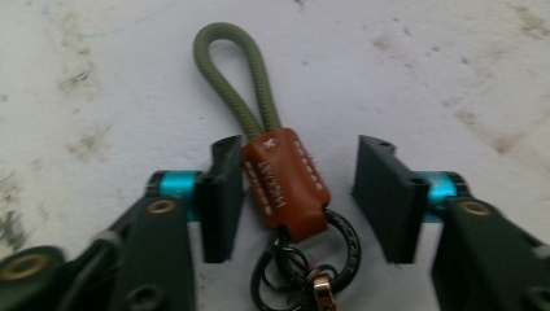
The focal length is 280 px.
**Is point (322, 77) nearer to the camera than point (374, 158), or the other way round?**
point (374, 158)

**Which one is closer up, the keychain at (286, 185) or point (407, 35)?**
the keychain at (286, 185)

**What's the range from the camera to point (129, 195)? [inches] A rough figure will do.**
4 inches

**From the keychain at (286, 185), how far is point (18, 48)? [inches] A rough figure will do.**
6 inches

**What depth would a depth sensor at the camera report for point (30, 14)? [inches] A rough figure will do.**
6 inches

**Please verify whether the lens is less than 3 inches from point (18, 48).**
no

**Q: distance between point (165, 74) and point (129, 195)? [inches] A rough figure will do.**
2 inches

